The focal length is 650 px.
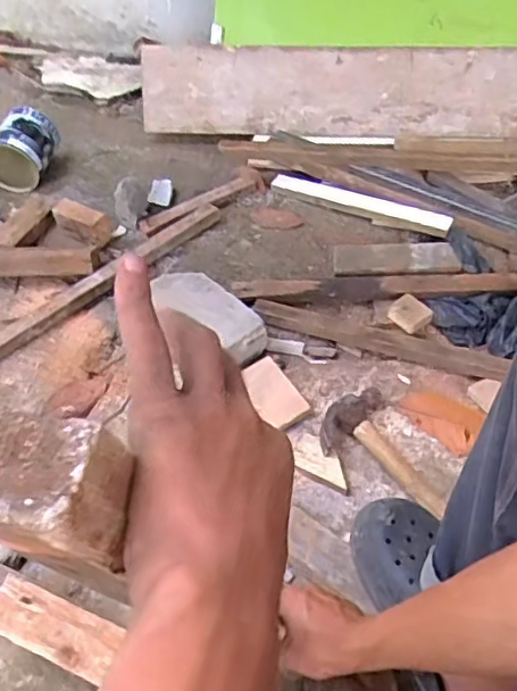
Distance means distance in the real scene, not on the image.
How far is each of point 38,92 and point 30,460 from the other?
4.727ft

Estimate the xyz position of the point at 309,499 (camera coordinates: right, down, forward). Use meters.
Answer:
(0.069, 0.206, 0.863)

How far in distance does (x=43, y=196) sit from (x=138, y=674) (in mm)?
1220

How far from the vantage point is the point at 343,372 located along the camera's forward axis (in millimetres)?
989

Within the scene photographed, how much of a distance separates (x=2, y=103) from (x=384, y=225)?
879 mm

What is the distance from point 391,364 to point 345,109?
23.09 inches

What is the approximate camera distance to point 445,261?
1.07 metres

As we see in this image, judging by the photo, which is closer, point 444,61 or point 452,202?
point 452,202

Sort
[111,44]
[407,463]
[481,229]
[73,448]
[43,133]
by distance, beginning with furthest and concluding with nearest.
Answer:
[111,44]
[43,133]
[481,229]
[407,463]
[73,448]

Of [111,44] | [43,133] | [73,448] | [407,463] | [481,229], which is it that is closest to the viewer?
[73,448]

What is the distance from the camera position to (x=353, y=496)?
0.87 meters

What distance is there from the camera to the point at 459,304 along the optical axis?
1050 millimetres

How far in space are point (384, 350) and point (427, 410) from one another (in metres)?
0.12

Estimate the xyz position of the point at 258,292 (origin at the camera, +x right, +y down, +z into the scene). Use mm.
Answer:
(1, -87, 1060)

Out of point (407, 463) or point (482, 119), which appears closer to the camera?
point (407, 463)

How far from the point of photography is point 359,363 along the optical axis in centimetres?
100.5

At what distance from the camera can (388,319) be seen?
104.3cm

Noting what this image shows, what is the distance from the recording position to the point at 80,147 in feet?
4.63

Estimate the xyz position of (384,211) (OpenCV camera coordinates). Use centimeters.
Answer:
(23.1, -24.4, 117.2)

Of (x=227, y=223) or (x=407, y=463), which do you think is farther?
(x=227, y=223)

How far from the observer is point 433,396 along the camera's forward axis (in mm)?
951

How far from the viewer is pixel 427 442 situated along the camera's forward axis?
0.91 metres

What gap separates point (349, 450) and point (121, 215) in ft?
1.95
